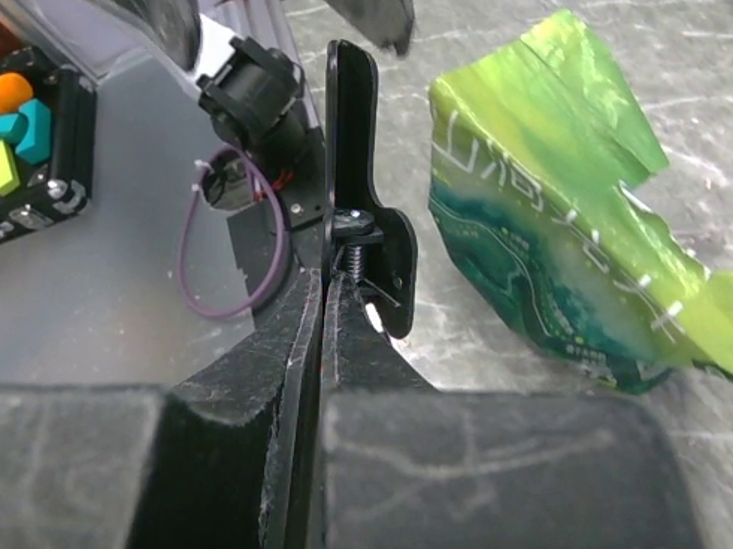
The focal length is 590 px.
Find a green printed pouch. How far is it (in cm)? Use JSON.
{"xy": [544, 140], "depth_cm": 34.4}
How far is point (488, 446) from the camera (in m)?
0.03
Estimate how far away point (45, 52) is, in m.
0.76
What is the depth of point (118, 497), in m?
0.03
